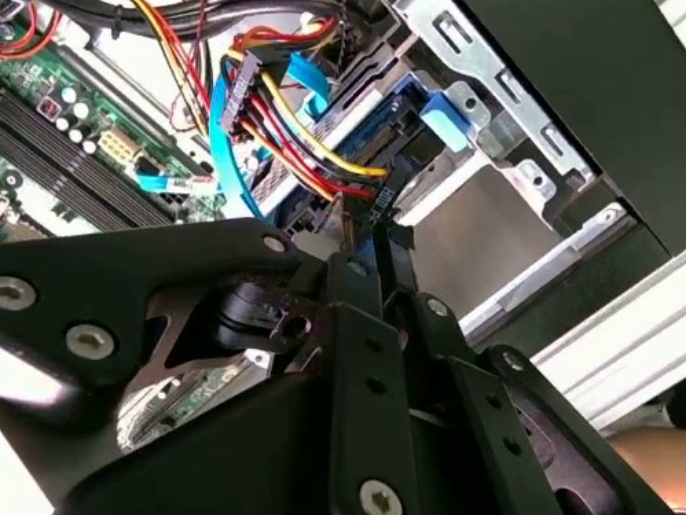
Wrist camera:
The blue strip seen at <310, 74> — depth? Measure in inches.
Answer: Estimated at 9in.
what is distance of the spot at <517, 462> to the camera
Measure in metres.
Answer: About 0.08m from the camera.
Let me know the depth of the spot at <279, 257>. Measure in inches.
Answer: I'd estimate 4in.
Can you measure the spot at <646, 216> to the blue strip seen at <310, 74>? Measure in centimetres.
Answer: approx 14cm
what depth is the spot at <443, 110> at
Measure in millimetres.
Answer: It's about 171mm away.
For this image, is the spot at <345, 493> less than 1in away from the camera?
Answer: No
